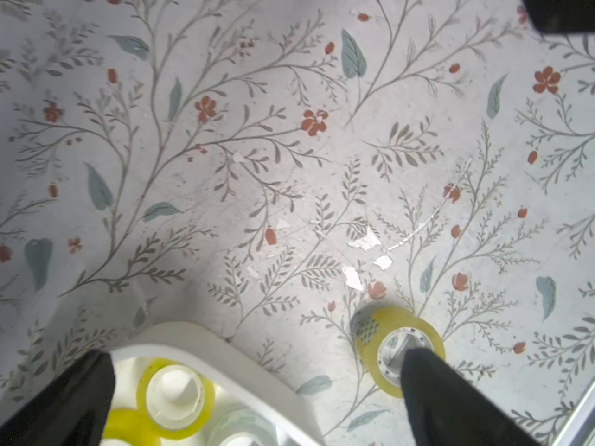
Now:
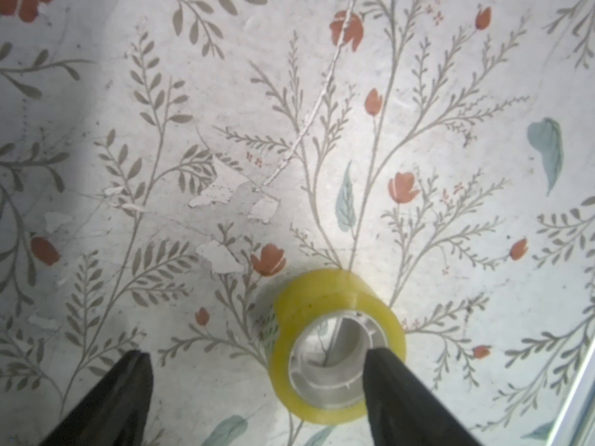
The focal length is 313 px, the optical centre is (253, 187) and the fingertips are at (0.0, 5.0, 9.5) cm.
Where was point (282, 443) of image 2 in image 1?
[346, 408]
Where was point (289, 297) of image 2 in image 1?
[383, 314]
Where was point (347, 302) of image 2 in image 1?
[419, 326]
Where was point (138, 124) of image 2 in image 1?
[339, 196]
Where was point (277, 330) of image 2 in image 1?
[376, 327]
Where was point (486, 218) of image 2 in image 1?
[503, 319]
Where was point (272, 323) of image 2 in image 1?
[371, 324]
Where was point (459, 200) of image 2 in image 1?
[490, 302]
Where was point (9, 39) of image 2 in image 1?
[299, 139]
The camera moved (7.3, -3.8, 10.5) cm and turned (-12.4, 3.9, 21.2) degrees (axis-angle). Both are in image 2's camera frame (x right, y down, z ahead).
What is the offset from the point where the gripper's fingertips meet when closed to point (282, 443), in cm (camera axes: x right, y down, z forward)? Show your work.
Same point in image 1: (346, 408)
Lens distortion: small
With the camera's turn undone = (346, 408) rotated by (12.4, -3.9, -21.2) degrees = (368, 279)
Disparity in y = 279 - 443 = -164 px
Pixels from centre = 279 - 187 = 92 px
Depth = (focal length · move down - pixels from centre · move ahead) / disparity = (313 · (-3.8) - 92 · 10.5) / (-164) = (-1189.4 - 966) / (-164) = -2155.4 / (-164) = 13.1 cm
Right of the camera ≈ 1.2 cm
Down from the camera ≈ 10.1 cm
Offset = (right, down, depth) - fingertips = (1.2, 10.1, 13.1) - (0.0, 5.0, 9.5) = (1.2, 5.1, 3.6) cm
Between the fingers? no
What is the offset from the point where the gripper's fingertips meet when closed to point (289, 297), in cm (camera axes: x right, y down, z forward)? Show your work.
Same point in image 1: (383, 314)
Lens distortion: small
With the camera's turn undone = (383, 314) rotated by (12.4, -3.9, -21.2) degrees = (376, 193)
Disparity in y = 193 - 297 = -104 px
Pixels from centre = 193 - 187 = 6 px
Depth = (focal length · move down - pixels from centre · move ahead) / disparity = (313 · (-3.8) - 6 · 10.5) / (-104) = (-1189.4 - 63) / (-104) = -1252.4 / (-104) = 12.0 cm
Right of the camera ≈ 1.4 cm
Down from the camera ≈ 4.0 cm
Offset = (right, down, depth) - fingertips = (1.4, 4.0, 12.0) - (0.0, 5.0, 9.5) = (1.4, -1.0, 2.5) cm
Between the fingers? no
